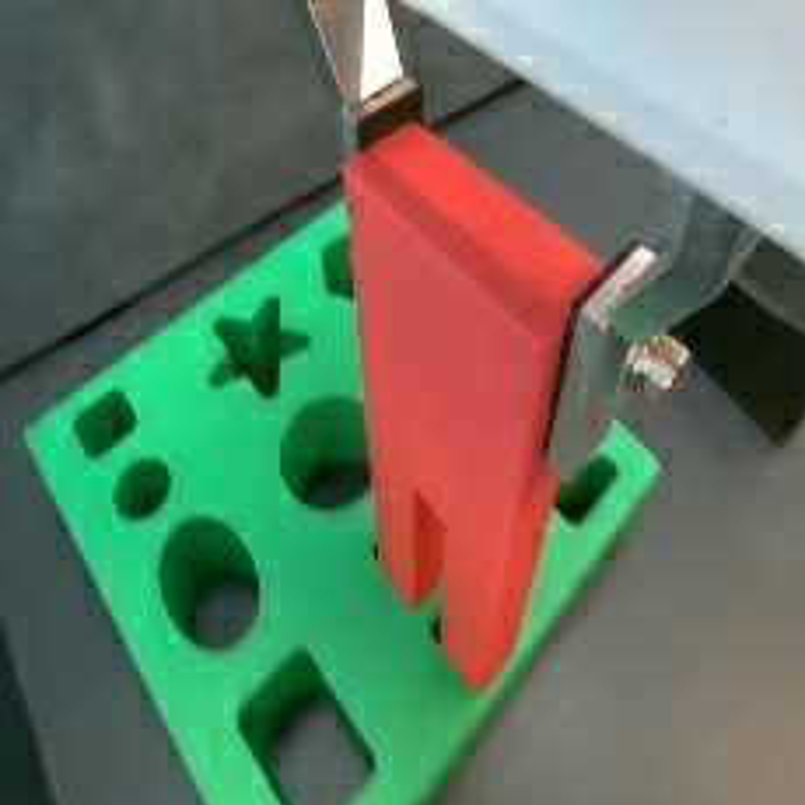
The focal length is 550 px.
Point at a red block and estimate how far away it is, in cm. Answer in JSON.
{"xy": [463, 292], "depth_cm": 11.7}
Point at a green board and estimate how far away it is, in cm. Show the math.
Position in the image: (211, 456)
Edge pixels: (88, 385), (496, 705)
Size in the image = sqrt((496 - 88)^2 + (705 - 385)^2) = 519 px
True size: about 23.9 cm
Depth = focal length * true size / size in the image = 550 * 23.9 / 519 = 25.3 cm
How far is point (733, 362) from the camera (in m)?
0.35
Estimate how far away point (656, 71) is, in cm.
6.6
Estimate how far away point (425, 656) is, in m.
0.23
